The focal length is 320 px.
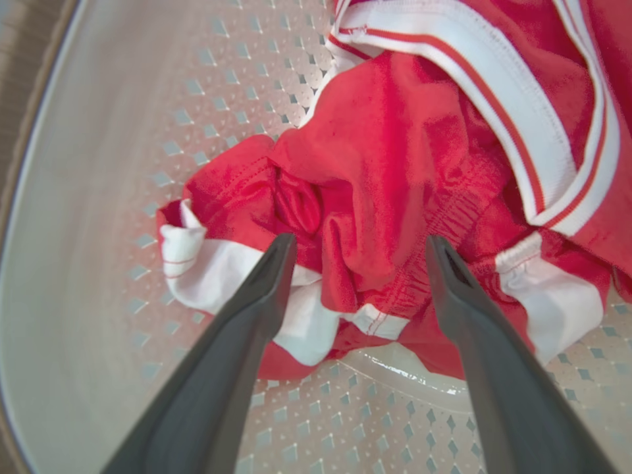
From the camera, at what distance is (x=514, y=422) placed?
55 mm

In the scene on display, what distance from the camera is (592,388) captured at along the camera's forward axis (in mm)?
145

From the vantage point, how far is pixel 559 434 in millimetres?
49

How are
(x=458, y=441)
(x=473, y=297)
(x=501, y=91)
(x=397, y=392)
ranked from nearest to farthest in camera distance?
(x=473, y=297) → (x=501, y=91) → (x=458, y=441) → (x=397, y=392)

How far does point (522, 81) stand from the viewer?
10.3cm

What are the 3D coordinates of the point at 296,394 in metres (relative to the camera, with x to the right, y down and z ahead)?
(-0.009, 0.079, 0.166)

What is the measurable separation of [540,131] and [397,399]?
0.158 m

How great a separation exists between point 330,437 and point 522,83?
0.547 feet

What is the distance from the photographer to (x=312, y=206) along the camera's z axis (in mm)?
141

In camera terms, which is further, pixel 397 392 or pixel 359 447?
pixel 397 392

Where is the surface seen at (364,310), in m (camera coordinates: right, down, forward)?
(0.022, 0.032, 0.142)

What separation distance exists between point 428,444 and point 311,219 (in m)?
0.128

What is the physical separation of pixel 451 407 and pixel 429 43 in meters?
0.192

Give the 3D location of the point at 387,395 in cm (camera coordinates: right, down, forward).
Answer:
(4.2, 9.3, 18.7)

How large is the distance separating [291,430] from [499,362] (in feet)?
0.370

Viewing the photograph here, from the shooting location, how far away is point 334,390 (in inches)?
7.07

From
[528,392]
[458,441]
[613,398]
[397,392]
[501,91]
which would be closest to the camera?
[528,392]

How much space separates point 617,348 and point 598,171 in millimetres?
93

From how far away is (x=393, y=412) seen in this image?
177mm

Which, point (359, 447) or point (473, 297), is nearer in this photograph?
point (473, 297)

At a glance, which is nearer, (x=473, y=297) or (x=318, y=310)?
(x=473, y=297)

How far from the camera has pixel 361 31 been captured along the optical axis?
153 millimetres

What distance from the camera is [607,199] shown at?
0.108m
